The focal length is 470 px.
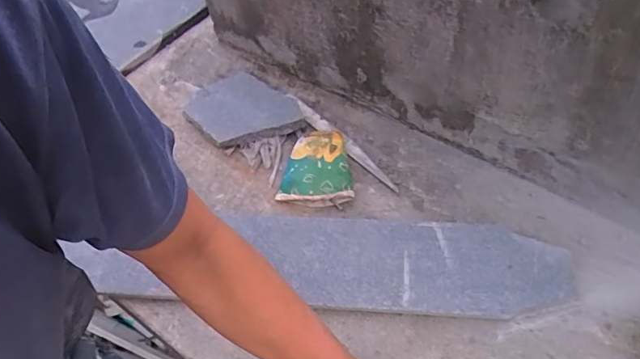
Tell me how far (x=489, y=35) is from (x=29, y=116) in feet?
1.604

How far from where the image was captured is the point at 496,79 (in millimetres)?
586

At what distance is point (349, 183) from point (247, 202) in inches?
6.40

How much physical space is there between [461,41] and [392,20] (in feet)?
0.334

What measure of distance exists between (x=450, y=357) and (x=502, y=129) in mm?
311

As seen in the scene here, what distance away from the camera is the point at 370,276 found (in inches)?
23.77

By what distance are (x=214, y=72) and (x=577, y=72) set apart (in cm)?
64.5

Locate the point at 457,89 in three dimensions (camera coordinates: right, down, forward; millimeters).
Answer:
(188, -123, 643)

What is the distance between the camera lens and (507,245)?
610mm

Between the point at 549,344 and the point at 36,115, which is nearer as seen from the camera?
the point at 36,115

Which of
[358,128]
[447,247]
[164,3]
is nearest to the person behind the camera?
[447,247]

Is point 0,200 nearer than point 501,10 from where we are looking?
Yes

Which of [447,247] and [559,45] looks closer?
[559,45]

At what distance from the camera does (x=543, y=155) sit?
628 mm

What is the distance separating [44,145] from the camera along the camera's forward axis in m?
0.233

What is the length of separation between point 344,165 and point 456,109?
18.0 centimetres

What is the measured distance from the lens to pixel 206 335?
61.1cm

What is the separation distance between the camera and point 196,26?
1025 millimetres

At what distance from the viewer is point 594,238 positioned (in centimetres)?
62.0

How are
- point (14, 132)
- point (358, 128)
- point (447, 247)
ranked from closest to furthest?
1. point (14, 132)
2. point (447, 247)
3. point (358, 128)

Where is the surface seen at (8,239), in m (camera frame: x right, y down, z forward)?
(-0.161, 0.031, 0.246)

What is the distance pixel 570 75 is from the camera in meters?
0.520

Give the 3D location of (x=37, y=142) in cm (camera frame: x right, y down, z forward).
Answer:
(-13.5, -1.7, 22.9)
